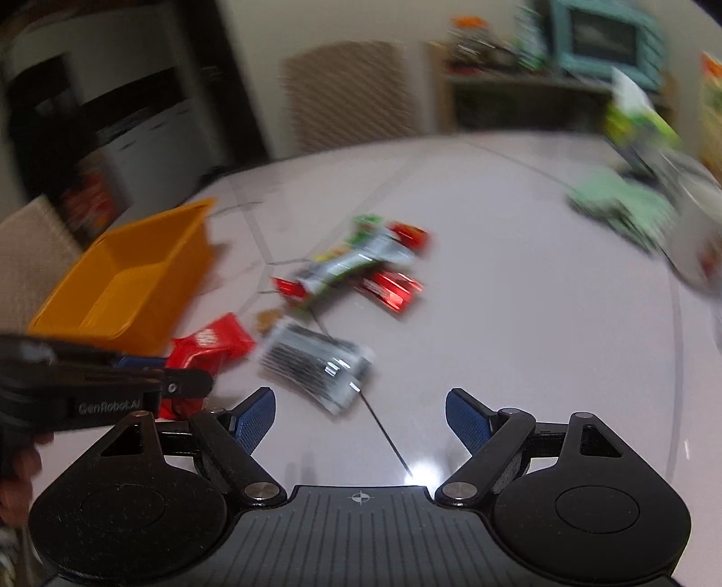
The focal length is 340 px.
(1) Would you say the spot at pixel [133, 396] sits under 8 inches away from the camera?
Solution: yes
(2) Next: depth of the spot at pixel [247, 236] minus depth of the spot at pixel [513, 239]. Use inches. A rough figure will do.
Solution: 4
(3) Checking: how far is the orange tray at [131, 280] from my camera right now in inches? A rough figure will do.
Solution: 17
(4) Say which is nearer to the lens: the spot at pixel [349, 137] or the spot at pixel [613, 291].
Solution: spot at pixel [613, 291]
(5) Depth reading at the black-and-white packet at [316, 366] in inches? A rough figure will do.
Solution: 9
